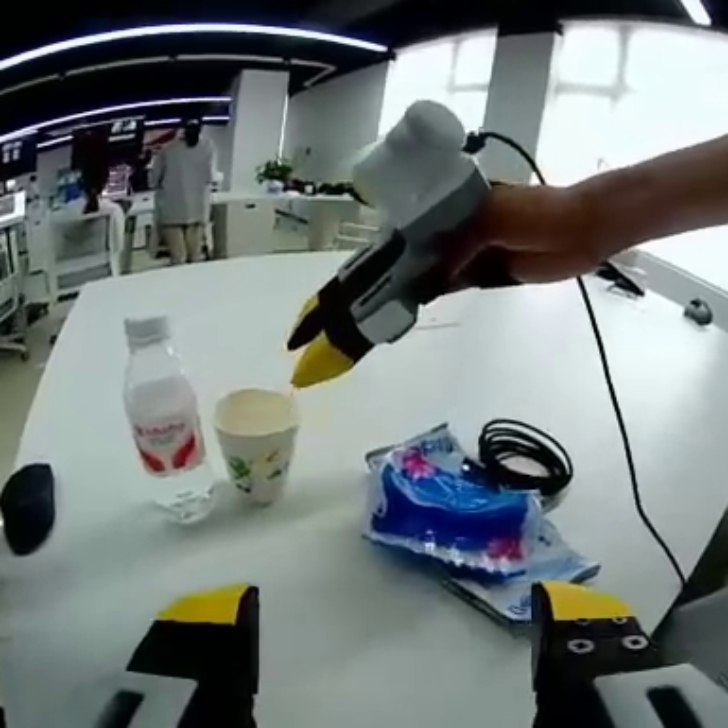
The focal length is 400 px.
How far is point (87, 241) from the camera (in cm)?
170.8
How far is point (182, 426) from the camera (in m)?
0.247
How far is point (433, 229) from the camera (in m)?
0.218
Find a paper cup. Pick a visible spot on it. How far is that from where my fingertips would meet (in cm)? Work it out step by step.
Where the fingertips would meet: at (388, 566), depth ≈ 12.4 cm
Paper cup: at (256, 418), depth ≈ 31.7 cm
Ahead = object depth - fingertip depth = 31.7 - 12.4 = 19.3 cm
Right of the fingertips ≈ -11.3 cm
Down from the fingertips ≈ -4.5 cm
Straight-line distance = sqrt(ahead^2 + right^2 + down^2) = sqrt(19.3^2 + (-11.3)^2 + (-4.5)^2) = 22.8 cm
